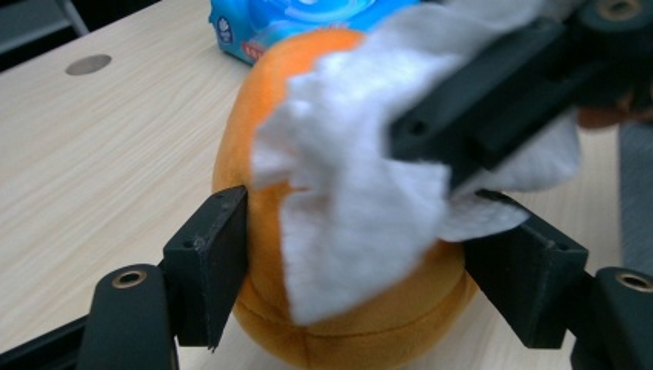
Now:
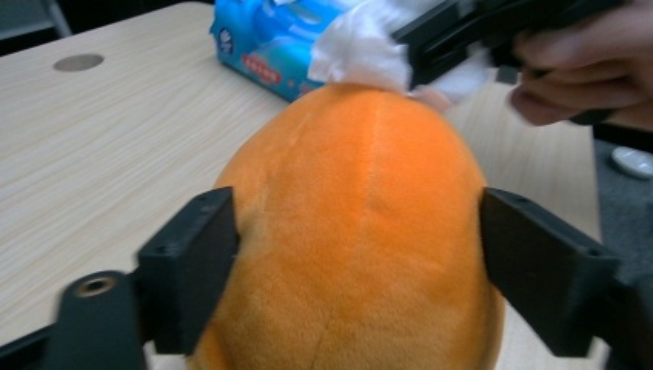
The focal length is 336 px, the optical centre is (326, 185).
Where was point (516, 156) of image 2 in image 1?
hidden
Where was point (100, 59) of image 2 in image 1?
[109, 59]
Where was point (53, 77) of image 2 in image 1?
[66, 82]
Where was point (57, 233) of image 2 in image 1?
[79, 236]
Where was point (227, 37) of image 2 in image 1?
[225, 26]
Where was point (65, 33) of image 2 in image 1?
[83, 30]
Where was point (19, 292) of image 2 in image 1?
[50, 293]
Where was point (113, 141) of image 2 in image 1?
[124, 142]
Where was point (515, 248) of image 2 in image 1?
[493, 247]
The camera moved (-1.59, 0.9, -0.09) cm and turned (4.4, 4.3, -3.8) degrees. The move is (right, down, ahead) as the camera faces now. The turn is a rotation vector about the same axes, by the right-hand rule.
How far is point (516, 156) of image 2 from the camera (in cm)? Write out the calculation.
Same point in image 1: hidden, so can't triangulate
Depth by eye ≈ 27.4 cm
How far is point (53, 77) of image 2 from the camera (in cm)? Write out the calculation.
Same point in image 1: (66, 82)
Lens distortion: small
Without the rotation = (66, 82) rotated by (-4.4, -4.3, 3.8) degrees = (37, 86)
Disparity in x = 37 - 53 = -16 px
Pixels from centre = 37 - 326 = -289 px
Depth = (focal length × move right - pixels from centre × move ahead) / disparity = (336 × (-1.59) - (-289) × (-0.09)) / (-16) = (-534.24 - 26.01) / (-16) = -560.25 / (-16) = 35.0 cm
